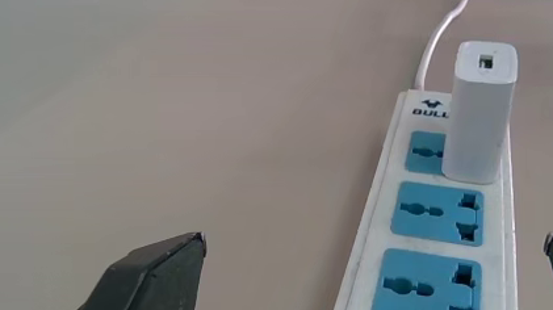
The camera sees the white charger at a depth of 0.196m.
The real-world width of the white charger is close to 0.022m.
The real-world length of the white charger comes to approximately 0.056m.
